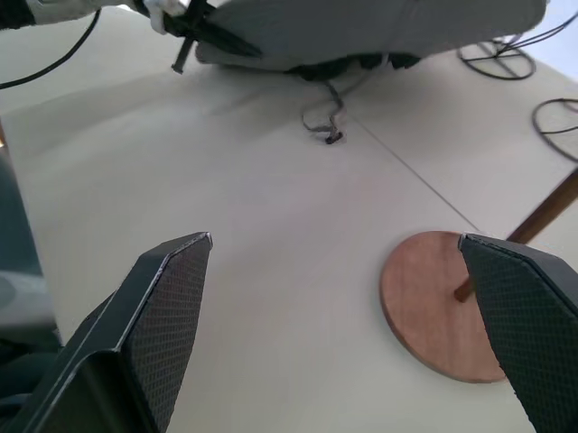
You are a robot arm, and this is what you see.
Operator: Is the surface at (152,283) or the surface at (213,102) the nearer one?
A) the surface at (152,283)
B) the surface at (213,102)
Robot: A)
Operator: Would you say the surface at (181,107) is behind the surface at (560,397), depth-wise, from the camera's view?
A) No
B) Yes
Robot: B)
Operator: does the surface at (529,377) sit further than 5 cm away from the lens
A) No
B) Yes
Robot: B)
Operator: Which is farther away in this picture, the surface at (434,227) or the surface at (155,321)?
A) the surface at (434,227)
B) the surface at (155,321)
Robot: A)
